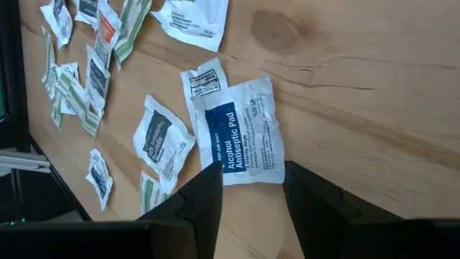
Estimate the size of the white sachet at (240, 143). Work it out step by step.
Physical span ≈ 5.0 cm
Opposite edges: (232, 87), (246, 183)
Apparent span = √((246 − 232)² + (183 − 87)²) = 97 px
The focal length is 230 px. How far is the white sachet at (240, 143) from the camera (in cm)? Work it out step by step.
Depth = focal length × physical span ÷ apparent span = 230 × 5.0 ÷ 97 = 11.9 cm
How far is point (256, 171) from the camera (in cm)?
11.7
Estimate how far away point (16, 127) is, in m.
0.404
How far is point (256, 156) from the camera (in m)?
0.115
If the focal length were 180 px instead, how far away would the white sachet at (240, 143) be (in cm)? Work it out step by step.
Depth = focal length × physical span ÷ apparent span = 180 × 5.0 ÷ 97 = 9.3 cm
